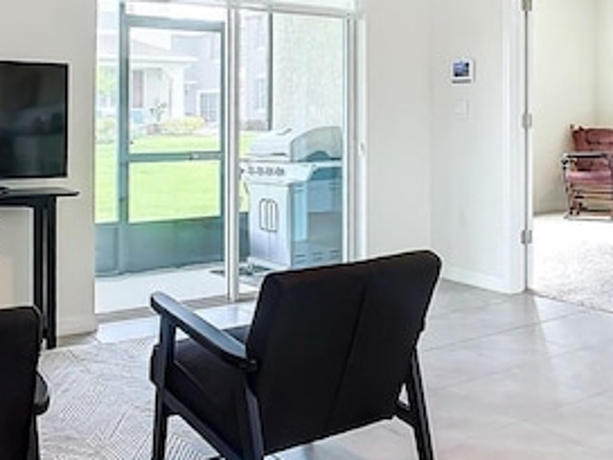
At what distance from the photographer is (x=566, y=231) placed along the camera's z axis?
8.30 m

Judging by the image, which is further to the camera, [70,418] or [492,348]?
[492,348]

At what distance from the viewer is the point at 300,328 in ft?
7.80

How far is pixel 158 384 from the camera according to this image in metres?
2.94

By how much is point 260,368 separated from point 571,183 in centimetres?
748

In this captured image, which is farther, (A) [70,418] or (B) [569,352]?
(B) [569,352]

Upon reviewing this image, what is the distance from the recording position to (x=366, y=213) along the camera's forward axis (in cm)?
603

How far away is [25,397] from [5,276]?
2.91 m

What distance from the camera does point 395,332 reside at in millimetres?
2606

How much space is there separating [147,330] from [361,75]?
2325mm

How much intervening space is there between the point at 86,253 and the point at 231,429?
8.47 feet

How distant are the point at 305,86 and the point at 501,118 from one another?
1.38 metres

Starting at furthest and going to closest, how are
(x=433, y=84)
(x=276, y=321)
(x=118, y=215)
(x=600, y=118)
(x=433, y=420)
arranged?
(x=600, y=118) → (x=433, y=84) → (x=118, y=215) → (x=433, y=420) → (x=276, y=321)

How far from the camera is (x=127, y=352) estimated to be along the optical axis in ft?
14.7

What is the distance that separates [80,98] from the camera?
4775mm

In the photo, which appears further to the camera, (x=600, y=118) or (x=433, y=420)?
(x=600, y=118)

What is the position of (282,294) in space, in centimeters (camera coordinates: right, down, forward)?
(-6, 17, 230)

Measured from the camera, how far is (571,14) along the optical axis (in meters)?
9.64

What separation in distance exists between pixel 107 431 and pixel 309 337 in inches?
54.8

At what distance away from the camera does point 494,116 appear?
18.7 feet

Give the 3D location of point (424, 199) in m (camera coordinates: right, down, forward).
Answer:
(0.91, -0.24, 6.33)

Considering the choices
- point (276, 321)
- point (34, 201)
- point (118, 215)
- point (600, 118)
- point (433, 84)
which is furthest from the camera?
point (600, 118)

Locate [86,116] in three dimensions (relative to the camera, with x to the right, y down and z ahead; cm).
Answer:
(-125, -66, 481)
